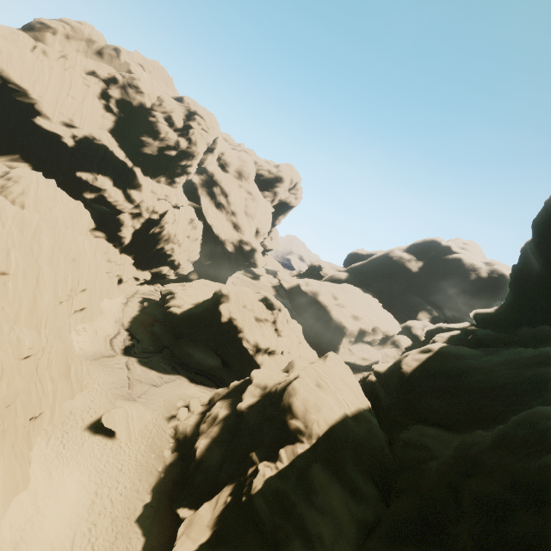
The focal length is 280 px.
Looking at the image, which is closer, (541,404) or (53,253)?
(541,404)

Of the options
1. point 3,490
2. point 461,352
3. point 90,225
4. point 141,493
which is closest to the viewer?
point 3,490

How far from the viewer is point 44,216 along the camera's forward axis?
3400cm

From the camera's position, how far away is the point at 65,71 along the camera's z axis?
45.9m

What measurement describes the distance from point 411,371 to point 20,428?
33.9 m

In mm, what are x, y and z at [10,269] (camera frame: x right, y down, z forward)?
(-21846, -462, 22734)

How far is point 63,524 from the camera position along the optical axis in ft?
54.6

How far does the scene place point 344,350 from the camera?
6419cm

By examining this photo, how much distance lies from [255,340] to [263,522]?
23.0 meters

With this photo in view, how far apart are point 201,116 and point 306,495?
6396 cm

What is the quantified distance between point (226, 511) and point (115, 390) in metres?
17.6

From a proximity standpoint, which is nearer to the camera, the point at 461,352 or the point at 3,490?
the point at 3,490

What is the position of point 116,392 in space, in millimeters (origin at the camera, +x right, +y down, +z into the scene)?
(-16126, 11843, 27969)

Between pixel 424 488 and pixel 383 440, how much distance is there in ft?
19.8

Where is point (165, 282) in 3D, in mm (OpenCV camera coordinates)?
(-26919, 1795, 67562)

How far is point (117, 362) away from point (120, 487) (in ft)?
48.2

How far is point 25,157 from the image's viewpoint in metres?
42.8

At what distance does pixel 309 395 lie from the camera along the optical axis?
22781mm

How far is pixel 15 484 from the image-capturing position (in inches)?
643

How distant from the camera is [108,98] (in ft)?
165

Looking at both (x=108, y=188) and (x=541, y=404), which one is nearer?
(x=541, y=404)

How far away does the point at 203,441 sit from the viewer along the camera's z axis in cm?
2302

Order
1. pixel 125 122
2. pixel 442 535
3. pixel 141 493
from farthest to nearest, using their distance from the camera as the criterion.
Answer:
pixel 125 122 > pixel 141 493 > pixel 442 535
